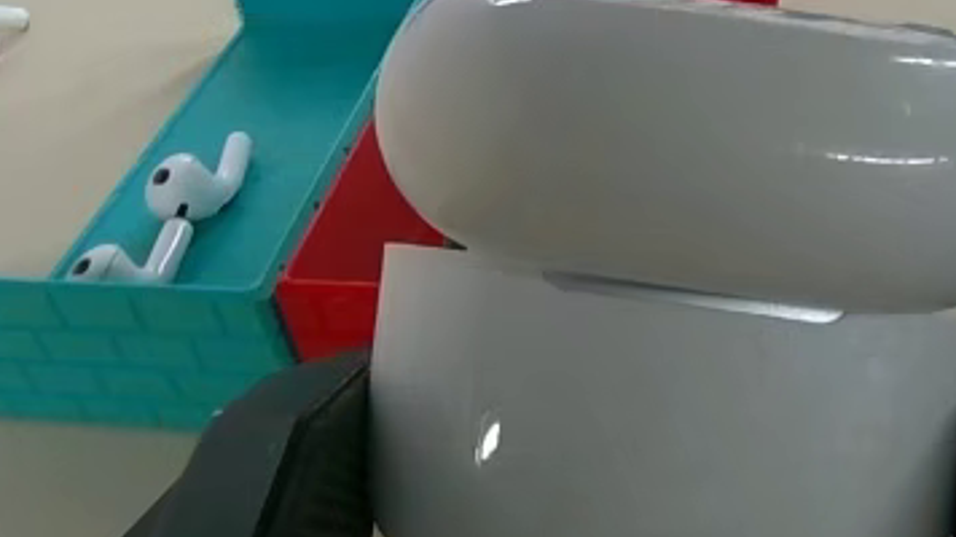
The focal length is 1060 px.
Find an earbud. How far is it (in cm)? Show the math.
Pixel: (186, 191)
Endpoints: (146, 203), (249, 163)
Apparent size = √((249 − 146)² + (203 − 163)²) = 110 px
Physical size ≈ 2.6 cm
Distance = focal length × physical size ÷ apparent size = 1060 × 2.6 ÷ 110 = 25.1 cm
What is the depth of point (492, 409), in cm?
8.4
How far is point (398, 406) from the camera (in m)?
0.088
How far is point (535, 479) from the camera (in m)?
0.084
